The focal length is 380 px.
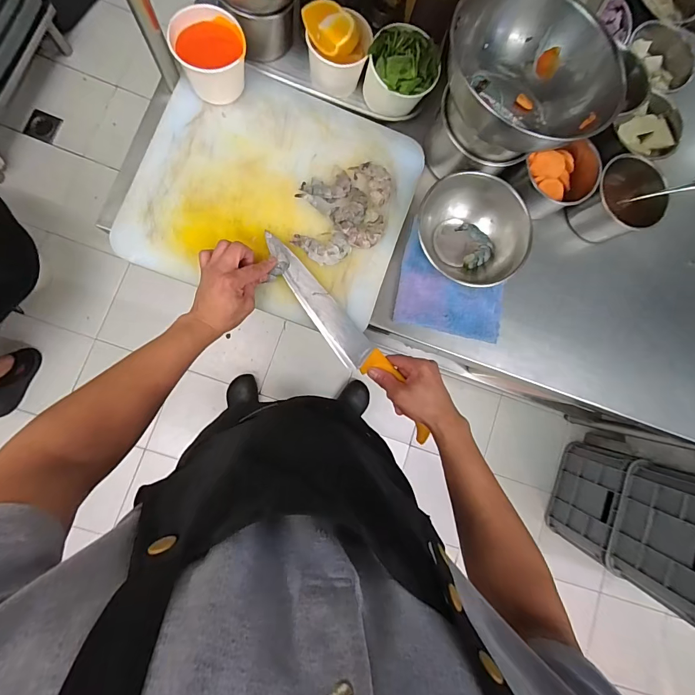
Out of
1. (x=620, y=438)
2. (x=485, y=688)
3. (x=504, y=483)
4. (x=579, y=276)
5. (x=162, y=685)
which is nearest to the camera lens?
(x=162, y=685)

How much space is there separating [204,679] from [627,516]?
4.534 ft

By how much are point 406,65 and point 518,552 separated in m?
0.63

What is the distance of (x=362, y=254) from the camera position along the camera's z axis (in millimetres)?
564

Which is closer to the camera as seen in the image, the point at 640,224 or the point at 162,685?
the point at 162,685

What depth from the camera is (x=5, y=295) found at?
0.99m

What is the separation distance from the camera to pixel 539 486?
145.1 centimetres

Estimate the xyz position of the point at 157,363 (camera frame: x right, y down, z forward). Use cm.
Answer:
(-20.9, 1.5, 41.1)

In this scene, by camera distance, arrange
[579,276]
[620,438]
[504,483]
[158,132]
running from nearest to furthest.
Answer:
1. [158,132]
2. [579,276]
3. [620,438]
4. [504,483]

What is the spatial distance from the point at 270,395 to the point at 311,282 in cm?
90.3

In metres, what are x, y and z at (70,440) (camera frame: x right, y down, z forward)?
(-0.230, 0.075, 0.315)

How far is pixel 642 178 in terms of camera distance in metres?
0.58

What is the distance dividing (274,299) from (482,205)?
0.34m

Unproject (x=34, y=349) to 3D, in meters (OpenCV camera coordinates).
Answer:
(-1.030, -0.002, 1.224)

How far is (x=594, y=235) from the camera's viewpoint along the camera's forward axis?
0.65m

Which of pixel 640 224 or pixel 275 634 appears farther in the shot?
pixel 640 224

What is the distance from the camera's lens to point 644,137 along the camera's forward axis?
57.8 centimetres

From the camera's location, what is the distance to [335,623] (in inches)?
8.22

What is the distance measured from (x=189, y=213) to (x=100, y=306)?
98.3 cm

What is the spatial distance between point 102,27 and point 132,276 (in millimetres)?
888

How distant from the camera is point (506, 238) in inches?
21.69

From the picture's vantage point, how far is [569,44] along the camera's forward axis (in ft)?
1.43

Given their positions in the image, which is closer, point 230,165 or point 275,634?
point 275,634
